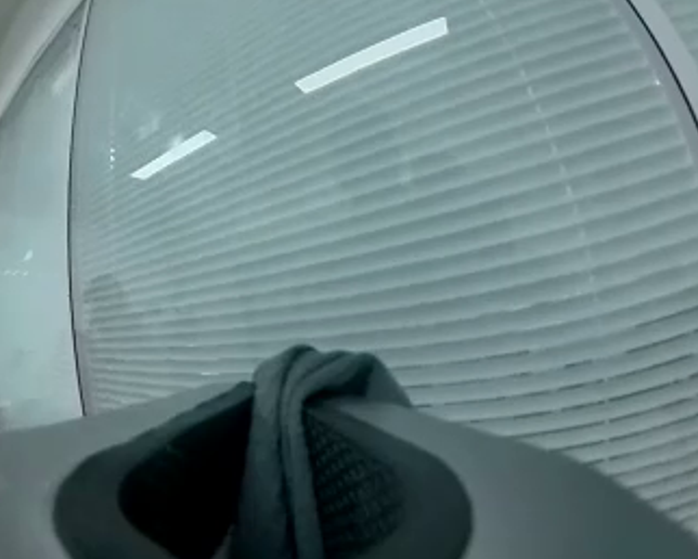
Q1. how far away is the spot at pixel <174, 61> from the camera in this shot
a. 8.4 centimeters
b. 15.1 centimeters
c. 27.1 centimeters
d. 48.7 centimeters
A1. d

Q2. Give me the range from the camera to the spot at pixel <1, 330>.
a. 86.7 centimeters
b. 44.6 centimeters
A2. a

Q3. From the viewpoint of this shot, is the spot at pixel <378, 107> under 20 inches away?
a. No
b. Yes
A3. b

